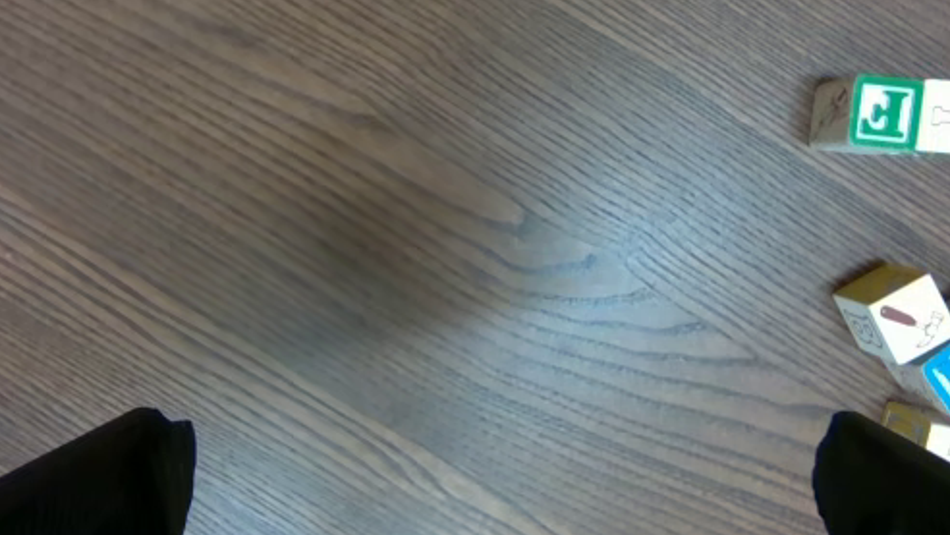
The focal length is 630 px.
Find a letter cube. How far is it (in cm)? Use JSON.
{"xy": [893, 304], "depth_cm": 27.0}
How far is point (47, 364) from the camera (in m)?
0.30
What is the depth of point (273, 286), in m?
0.30
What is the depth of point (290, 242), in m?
0.29
